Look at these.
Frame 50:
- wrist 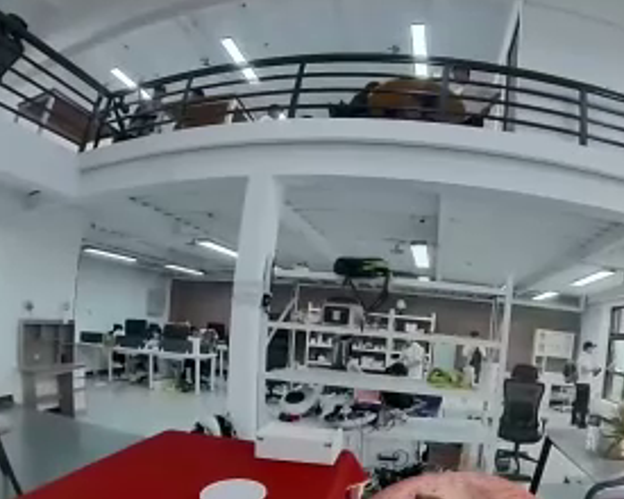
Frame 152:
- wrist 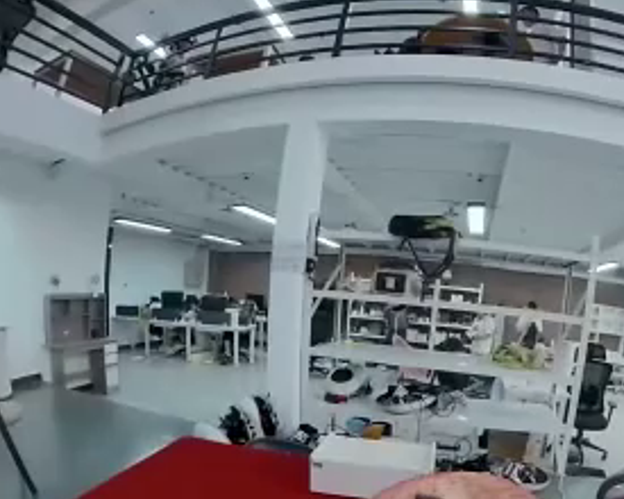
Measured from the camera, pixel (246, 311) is 7.07 meters away.
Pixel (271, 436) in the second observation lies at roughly 2.29 meters from the camera.
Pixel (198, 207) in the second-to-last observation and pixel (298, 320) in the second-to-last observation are 2.72 meters apart.
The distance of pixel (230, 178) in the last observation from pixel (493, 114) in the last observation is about 3.74 meters.
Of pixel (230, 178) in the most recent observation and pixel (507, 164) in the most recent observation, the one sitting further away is pixel (230, 178) in the most recent observation.
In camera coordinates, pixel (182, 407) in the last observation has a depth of 3.87 meters.
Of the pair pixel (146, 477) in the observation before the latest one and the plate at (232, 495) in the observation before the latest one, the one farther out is pixel (146, 477) in the observation before the latest one.
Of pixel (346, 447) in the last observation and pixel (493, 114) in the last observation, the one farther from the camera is pixel (493, 114) in the last observation.
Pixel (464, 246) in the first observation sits 4.97 meters from the camera.
